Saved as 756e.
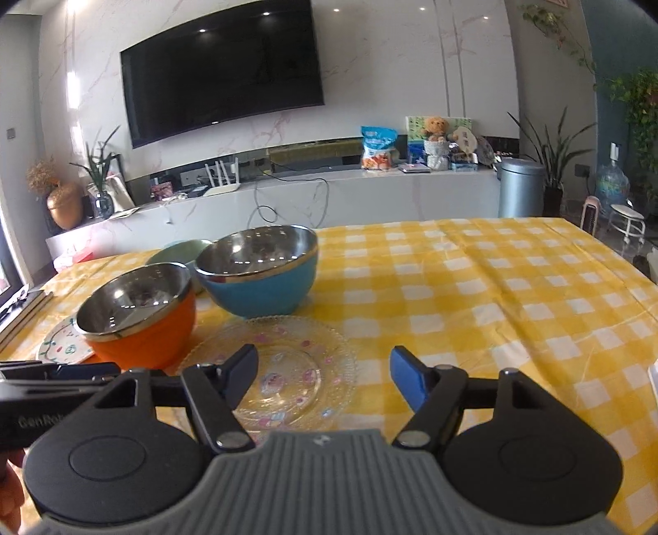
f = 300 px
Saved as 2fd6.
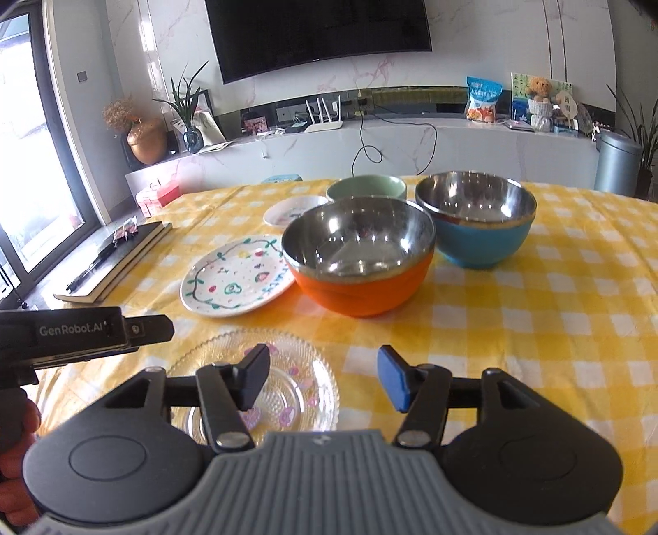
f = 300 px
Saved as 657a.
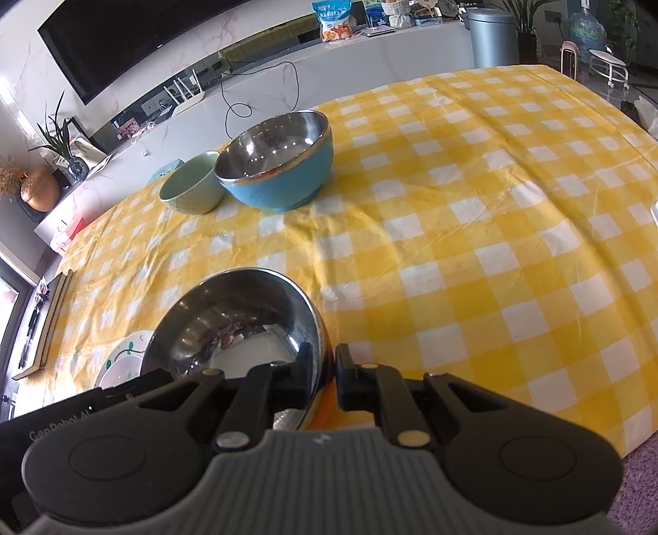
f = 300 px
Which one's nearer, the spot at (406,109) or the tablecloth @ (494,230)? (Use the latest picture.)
the tablecloth @ (494,230)
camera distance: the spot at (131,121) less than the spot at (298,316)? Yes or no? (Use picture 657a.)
no
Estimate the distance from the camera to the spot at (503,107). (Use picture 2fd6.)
1.35 metres
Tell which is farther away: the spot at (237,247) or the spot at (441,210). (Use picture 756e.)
the spot at (441,210)
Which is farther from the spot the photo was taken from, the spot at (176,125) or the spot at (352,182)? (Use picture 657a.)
the spot at (176,125)
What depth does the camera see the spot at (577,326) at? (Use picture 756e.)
0.24 metres
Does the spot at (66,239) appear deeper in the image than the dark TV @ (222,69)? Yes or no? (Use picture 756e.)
yes
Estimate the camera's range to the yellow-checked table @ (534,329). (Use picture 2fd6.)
0.22 metres
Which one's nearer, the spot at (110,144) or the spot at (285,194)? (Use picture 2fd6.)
the spot at (285,194)
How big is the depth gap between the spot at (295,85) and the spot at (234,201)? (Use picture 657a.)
0.95 metres
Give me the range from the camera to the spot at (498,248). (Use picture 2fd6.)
0.26 metres
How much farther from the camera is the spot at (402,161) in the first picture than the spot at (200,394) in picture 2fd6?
1.65 metres
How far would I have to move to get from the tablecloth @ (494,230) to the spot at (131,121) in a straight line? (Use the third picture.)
2.13 metres
